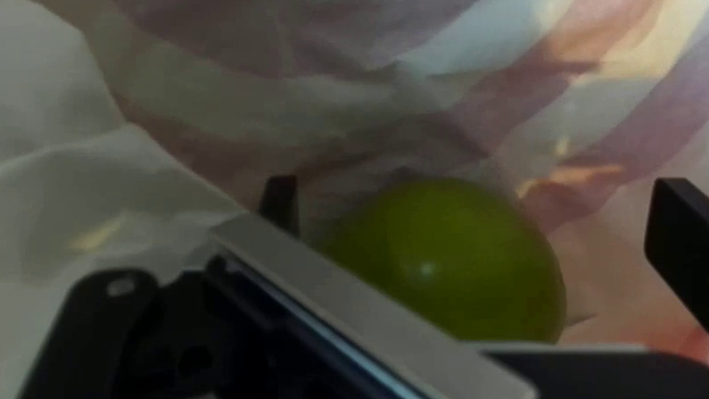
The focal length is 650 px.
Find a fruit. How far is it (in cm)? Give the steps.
Position in the image: (439, 244)
Edges: (371, 200), (563, 320)
Span in the image = sqrt((563 - 371)^2 + (320 - 200)^2) = 226 px
Real span: about 6.1 cm
Distance = focal length * real span / span in the image = 650 * 6.1 / 226 = 17.5 cm
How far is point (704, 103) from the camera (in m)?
0.199
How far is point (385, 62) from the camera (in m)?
0.185
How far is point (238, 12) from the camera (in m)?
0.175
